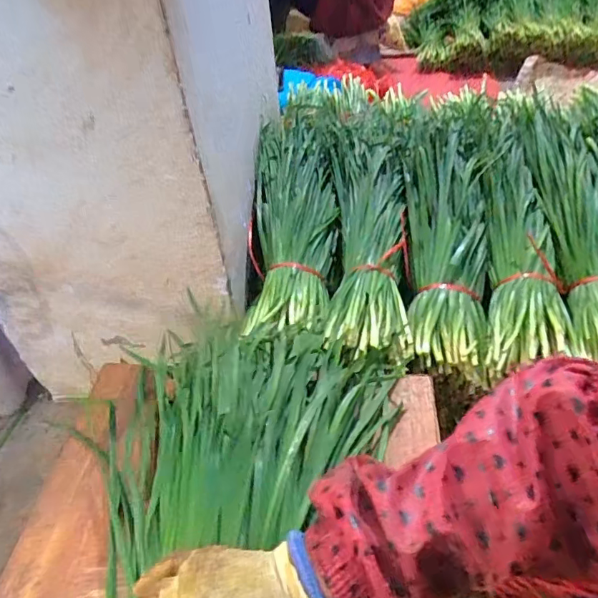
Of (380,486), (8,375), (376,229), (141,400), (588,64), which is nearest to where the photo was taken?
(380,486)

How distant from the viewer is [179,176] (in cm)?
53.8

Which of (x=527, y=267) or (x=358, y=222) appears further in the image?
(x=358, y=222)

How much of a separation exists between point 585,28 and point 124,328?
162.8 centimetres

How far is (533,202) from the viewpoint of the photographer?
67.7 centimetres

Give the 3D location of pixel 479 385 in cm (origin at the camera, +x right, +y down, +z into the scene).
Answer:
(21.4, 10.2, 58.0)

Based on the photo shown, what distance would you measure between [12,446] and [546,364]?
2.736 ft

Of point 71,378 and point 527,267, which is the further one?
point 71,378

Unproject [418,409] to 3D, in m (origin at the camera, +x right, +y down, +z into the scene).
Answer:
(0.124, 0.115, 0.509)

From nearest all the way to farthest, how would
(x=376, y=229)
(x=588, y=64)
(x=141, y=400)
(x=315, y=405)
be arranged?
(x=315, y=405) → (x=141, y=400) → (x=376, y=229) → (x=588, y=64)

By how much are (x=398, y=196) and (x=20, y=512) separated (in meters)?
0.73

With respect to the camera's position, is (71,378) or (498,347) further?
(71,378)

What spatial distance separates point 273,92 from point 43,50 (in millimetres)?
771

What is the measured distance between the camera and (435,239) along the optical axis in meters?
0.67

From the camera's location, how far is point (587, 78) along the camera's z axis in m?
1.51

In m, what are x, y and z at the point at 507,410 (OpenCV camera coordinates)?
(0.145, 0.077, 0.340)

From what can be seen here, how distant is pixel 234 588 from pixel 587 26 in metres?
1.82

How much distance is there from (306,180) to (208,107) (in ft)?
1.41

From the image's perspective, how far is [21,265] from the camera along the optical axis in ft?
2.11

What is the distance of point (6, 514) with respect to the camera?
72.8 cm

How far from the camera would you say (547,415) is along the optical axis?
0.30m

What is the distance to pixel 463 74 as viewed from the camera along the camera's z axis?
5.007 ft

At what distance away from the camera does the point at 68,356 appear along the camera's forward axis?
77.0cm
